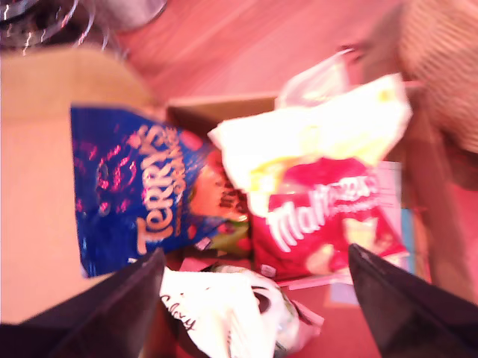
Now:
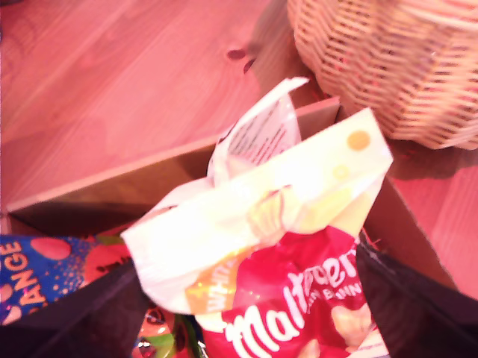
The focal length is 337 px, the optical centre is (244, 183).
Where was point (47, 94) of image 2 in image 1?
[191, 54]
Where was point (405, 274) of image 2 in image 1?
on the gripper
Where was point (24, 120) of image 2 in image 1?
[171, 70]
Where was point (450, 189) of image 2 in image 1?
out of view
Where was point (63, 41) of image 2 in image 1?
[211, 14]
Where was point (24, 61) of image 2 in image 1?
[180, 25]
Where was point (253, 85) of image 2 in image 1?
[354, 78]
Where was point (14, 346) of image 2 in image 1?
on the gripper
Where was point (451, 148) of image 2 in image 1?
out of view
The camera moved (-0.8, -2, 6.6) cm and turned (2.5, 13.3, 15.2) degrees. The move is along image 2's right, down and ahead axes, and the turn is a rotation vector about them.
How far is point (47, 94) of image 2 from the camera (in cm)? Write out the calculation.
In image 1: (191, 54)
Lens distortion: small
Without the rotation = (191, 54) rotated by (-2.5, -13.3, -15.2) degrees = (75, 91)
Disparity in x = 75 - 47 = 28 px
Pixels from centre = 75 - 244 = -169 px
Depth = (focal length × move right - pixels from centre × move ahead) / disparity = (337 × (-0.8) - (-169) × 6.6) / 28 = (-269.6 - (-1115.4)) / 28 = 845.8 / 28 = 30.2 cm
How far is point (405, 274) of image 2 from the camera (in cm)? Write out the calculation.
In image 1: it moves with the camera, so can't triangulate
Depth ≈ 10.3 cm
